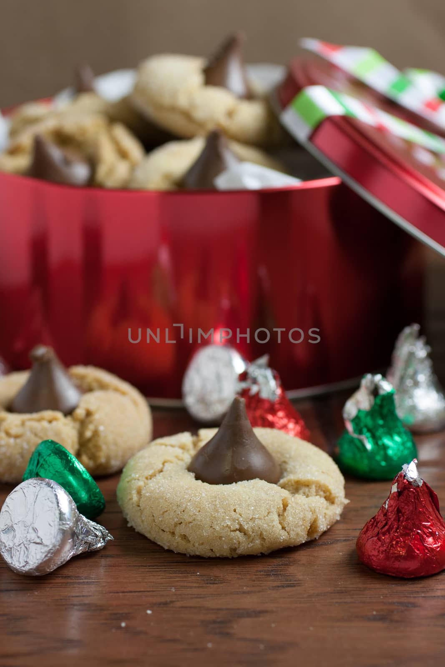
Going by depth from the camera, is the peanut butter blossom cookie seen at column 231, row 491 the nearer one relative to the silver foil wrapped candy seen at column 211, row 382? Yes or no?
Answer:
Yes.
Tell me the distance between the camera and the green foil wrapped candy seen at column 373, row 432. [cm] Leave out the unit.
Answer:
33.5
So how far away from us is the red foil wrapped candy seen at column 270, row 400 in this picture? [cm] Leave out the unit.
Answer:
34.7
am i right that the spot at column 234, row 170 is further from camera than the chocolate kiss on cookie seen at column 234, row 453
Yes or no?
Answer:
Yes.
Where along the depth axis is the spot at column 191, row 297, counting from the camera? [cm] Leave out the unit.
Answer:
37.0
